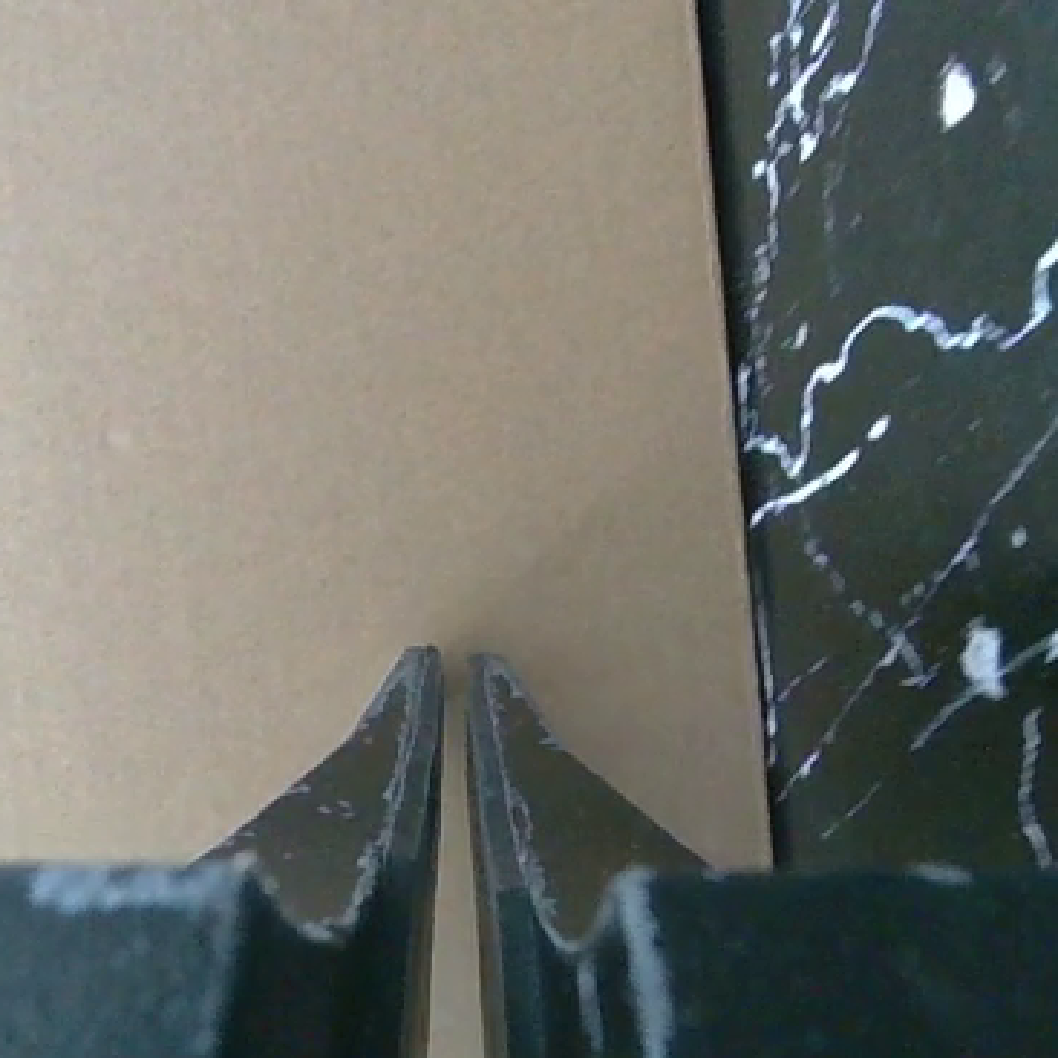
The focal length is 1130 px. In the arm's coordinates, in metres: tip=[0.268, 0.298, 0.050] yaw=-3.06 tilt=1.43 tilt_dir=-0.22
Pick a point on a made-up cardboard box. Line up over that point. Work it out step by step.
Made-up cardboard box: at (128, 292)
Where the gripper would land: (610, 644)
Error right in the picture ≈ -0.015 m
Error up in the picture ≈ 0.047 m
Picture right, in the arm's axes = (cos(yaw), sin(yaw)) = (cos(-3.06), sin(-3.06)) = (-0.997, -0.082)
Picture up, in the arm's axes = (-sin(yaw), cos(yaw)) = (0.082, -0.997)
Move = error right · picture right + error up · picture up = -0.015 · (-0.997, -0.082) + 0.047 · (0.082, -0.997) = (0.019, -0.046) m
Target = tip + move = (0.268, 0.298) + (0.019, -0.046) = (0.287, 0.252) m
Length of the move = √(0.019² + (-0.046)²) = 0.050 m
Already lined up (within 0.02 m)? 0.050 ≥ 0.02, so no
